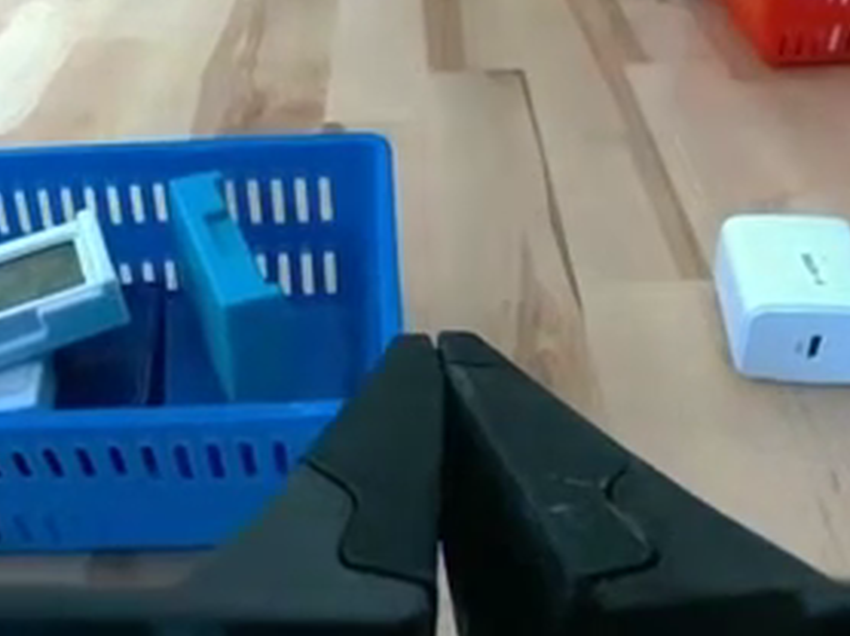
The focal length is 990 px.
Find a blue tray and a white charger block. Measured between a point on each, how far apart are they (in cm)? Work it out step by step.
Blue tray: at (114, 478), depth ≈ 21.2 cm
White charger block: at (808, 313), depth ≈ 26.2 cm
Difference in the image plane ≈ 17.5 cm
Depth difference = 26.2 - 21.2 = 5.0 cm
Total distance = √(difference in the image plane² + depth difference²) = √(17.5² + 5.0²) = 18.2 cm
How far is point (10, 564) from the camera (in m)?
0.237
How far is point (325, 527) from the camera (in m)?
0.064
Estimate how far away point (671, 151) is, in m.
0.380
